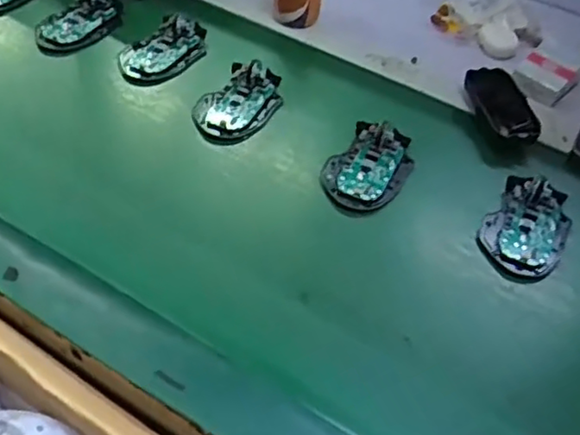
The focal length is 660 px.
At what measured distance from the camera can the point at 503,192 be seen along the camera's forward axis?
63.5 cm

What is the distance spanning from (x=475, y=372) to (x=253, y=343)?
0.610ft

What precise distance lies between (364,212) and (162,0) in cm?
40.5

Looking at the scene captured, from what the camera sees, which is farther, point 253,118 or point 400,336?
point 253,118

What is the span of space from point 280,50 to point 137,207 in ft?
0.895

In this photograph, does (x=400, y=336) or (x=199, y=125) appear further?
(x=199, y=125)

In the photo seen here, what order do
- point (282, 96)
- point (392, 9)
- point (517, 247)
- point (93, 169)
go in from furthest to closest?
point (392, 9), point (282, 96), point (93, 169), point (517, 247)

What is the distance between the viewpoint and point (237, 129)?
0.671m

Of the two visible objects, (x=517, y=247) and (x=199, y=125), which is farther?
(x=199, y=125)

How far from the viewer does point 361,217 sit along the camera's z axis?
60.9 cm

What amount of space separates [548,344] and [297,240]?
235 millimetres

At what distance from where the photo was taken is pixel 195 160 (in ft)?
2.132

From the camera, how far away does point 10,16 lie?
0.794 m

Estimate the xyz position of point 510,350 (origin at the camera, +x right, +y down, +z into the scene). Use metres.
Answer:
(0.187, 0.113, 0.555)

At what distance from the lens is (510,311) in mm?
566

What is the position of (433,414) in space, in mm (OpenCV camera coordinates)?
(109, 150, 499)

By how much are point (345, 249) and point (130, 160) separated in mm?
233

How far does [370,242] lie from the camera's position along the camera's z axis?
1.945ft

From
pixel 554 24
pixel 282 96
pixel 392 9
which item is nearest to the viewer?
pixel 282 96

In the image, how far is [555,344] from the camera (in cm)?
56.3

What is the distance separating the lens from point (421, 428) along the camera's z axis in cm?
48.8

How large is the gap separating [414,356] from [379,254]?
4.02 inches

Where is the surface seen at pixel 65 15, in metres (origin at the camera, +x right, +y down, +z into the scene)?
(-0.267, -0.239, 0.783)
